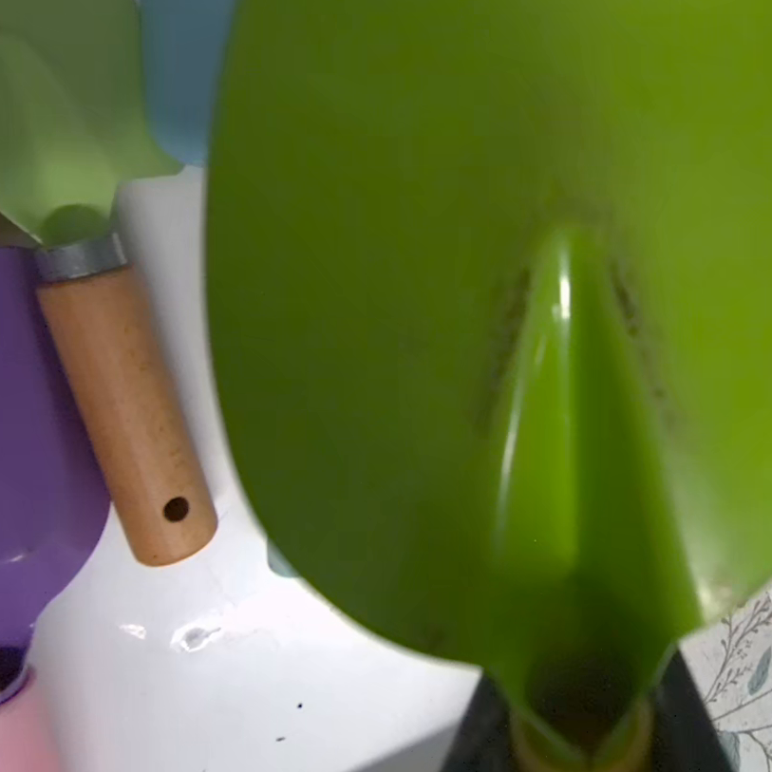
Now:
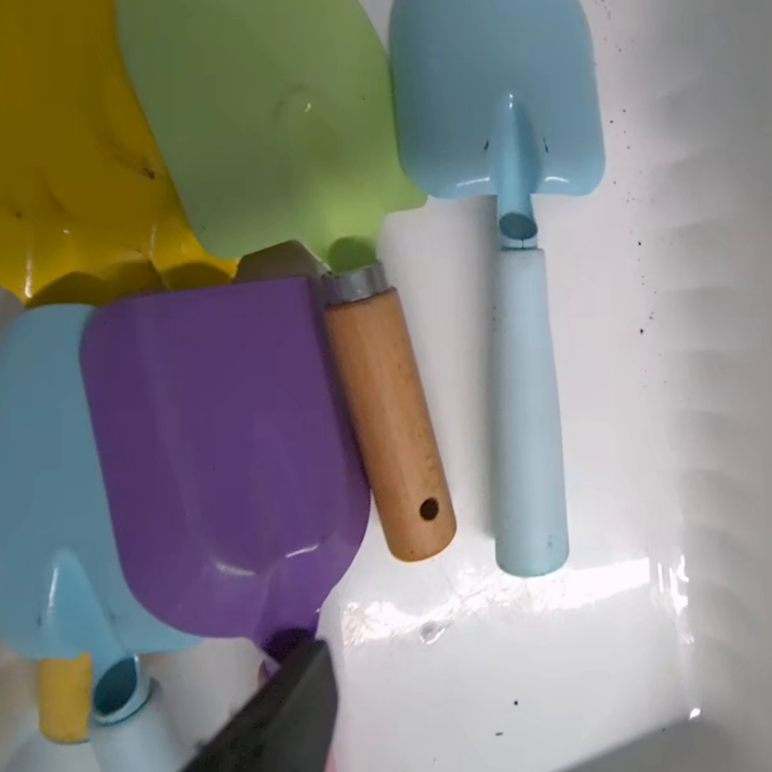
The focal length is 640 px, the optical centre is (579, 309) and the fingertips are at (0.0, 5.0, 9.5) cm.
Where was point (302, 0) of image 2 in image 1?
out of view
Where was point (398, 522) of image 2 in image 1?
[137, 524]
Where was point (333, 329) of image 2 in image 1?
[49, 310]
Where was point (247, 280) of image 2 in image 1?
out of view
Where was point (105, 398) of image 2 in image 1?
out of view
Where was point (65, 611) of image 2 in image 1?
out of view
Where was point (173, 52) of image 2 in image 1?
out of view
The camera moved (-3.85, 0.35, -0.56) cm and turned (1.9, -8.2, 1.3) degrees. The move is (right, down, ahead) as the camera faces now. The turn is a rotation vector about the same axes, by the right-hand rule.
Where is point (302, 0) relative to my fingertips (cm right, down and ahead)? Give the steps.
In image 1: out of view, so can't triangulate
Depth ≈ 18.5 cm
Right of the camera ≈ -8.0 cm
Down from the camera ≈ -8.4 cm
Offset = (right, down, depth) − fingertips = (-8.0, -8.4, 18.5) − (0.0, 5.0, 9.5) = (-8.0, -13.4, 9.0) cm
Between the fingers? no
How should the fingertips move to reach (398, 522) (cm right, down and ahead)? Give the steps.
In image 1: (137, 524)
Lens distortion: small
With the camera's turn undone = (137, 524) rotated by (-1.9, 8.2, -1.3) degrees = (262, 538)
Parallax in x = 262 − 398 = -136 px
Pixels from centre = 262 − 579 = -317 px
Depth = (focal length × move right − pixels from centre × move ahead) / parallax = (640 × (-3.85) − (-317) × (-0.56)) / (-136) = (-2464 − 177.52) / (-136) = -2641.52 / (-136) = 19.4 cm
Right of the camera ≈ -5.5 cm
Down from the camera ≈ 6.1 cm
Offset = (right, down, depth) − fingertips = (-5.5, 6.1, 19.4) − (0.0, 5.0, 9.5) = (-5.5, 1.1, 9.9) cm
Between the fingers? no
